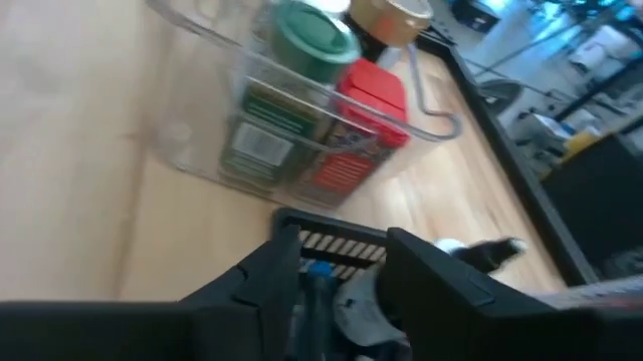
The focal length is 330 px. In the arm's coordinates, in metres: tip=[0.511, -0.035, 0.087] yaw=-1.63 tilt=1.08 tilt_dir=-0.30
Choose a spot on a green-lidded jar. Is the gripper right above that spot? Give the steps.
Green-lidded jar: at (313, 41)
Where the gripper would land: (262, 316)
Gap right in the picture ≈ -0.021 m, after correcting for the viewing angle (in raw pixels, the point is right of the landing spot)
Gap up in the picture ≈ 0.088 m
Picture right, in the arm's axes = (cos(yaw), sin(yaw)) = (cos(-1.63), sin(-1.63)) = (-0.059, -0.998)
Picture up, in the arm's axes = (-sin(yaw), cos(yaw)) = (0.998, -0.059)
Move = gap right * picture right + gap up * picture up = -0.021 * (-0.059, -0.998) + 0.088 * (0.998, -0.059) = (0.089, 0.016) m
New position = tip + move = (0.511, -0.035) + (0.089, 0.016) = (0.600, -0.019) m
Length of the move = sqrt(0.089^2 + 0.016^2) = 0.090 m
Lined up (within 0.02 m)? 0.090 >= 0.02, so no
